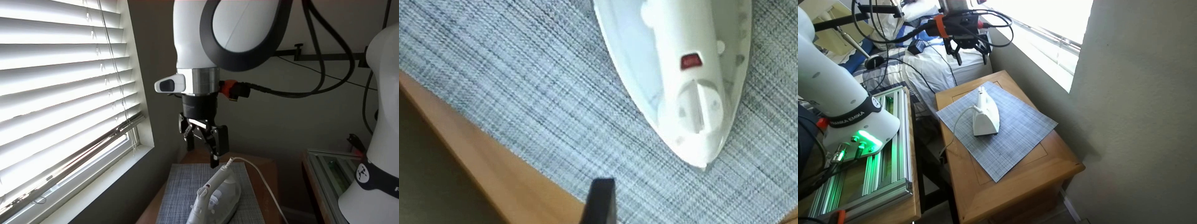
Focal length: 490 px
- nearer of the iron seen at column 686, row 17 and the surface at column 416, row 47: the iron seen at column 686, row 17
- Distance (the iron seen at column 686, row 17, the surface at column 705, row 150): 111 millimetres
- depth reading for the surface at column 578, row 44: 385 millimetres
